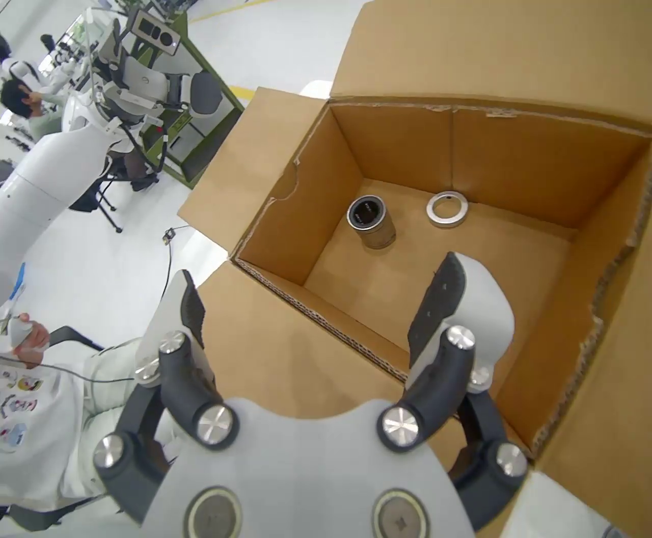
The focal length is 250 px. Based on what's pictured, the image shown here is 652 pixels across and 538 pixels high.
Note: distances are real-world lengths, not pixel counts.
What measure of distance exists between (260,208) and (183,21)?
57.99 inches

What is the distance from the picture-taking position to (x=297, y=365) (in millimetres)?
192

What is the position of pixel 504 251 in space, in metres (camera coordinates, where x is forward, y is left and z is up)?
(0.283, -0.227, 0.006)

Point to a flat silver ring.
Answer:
(447, 208)

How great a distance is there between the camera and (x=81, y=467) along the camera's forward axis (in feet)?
1.775

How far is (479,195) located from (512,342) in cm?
18.0

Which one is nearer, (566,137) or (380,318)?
(566,137)

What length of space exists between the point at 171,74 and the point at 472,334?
42.0 cm

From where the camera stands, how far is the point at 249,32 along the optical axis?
2.449 metres

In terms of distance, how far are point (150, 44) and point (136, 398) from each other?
0.443 metres

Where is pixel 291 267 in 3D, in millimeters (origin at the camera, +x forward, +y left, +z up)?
(369, 41, -16)

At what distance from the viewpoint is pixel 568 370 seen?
0.137m

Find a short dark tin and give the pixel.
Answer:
(372, 221)

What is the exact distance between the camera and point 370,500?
45mm

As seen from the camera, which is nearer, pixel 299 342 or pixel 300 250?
pixel 299 342

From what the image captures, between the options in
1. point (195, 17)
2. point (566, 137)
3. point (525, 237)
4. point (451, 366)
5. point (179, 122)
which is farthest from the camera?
point (195, 17)

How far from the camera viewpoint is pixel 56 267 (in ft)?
7.929

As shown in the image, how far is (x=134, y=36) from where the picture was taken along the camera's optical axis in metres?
0.305

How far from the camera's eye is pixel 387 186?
391mm
